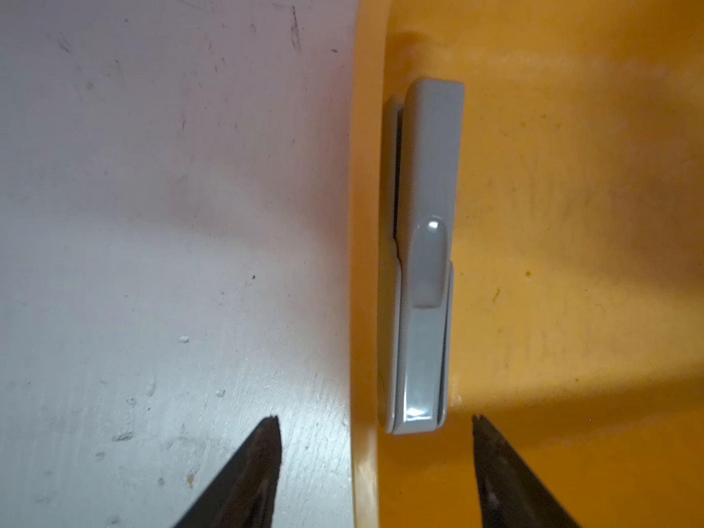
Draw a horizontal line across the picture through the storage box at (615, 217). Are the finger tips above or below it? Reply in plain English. In the picture, the finger tips are below the storage box at (615, 217).
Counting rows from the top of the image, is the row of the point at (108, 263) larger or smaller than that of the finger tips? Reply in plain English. The row number is smaller for the point at (108, 263).
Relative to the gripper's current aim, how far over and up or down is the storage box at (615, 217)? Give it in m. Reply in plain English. Shift it 0.143 m to the right and 0.016 m up.
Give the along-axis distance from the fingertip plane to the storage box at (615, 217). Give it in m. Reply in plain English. Roughly 0.119 m ahead of the tips.
